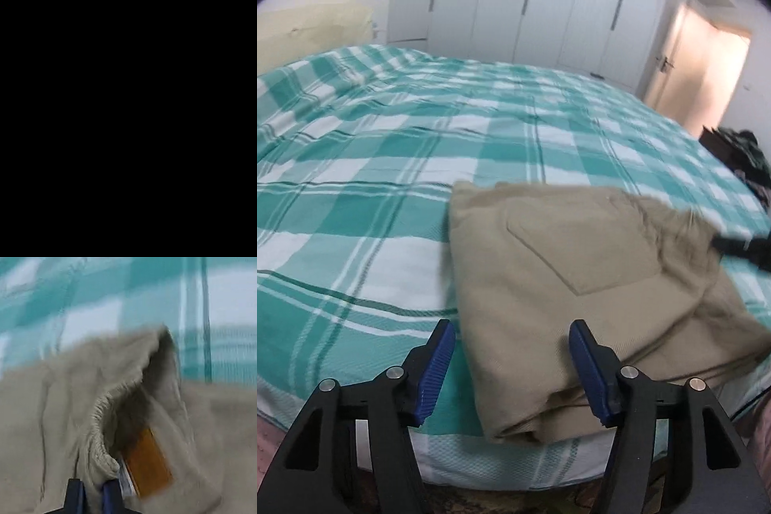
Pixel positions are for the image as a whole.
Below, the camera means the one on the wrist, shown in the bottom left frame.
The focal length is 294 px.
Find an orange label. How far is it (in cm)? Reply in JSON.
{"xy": [151, 465], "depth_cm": 17.0}
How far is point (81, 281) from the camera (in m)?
0.361
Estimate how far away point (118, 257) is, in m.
0.342
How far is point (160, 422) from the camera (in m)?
0.180
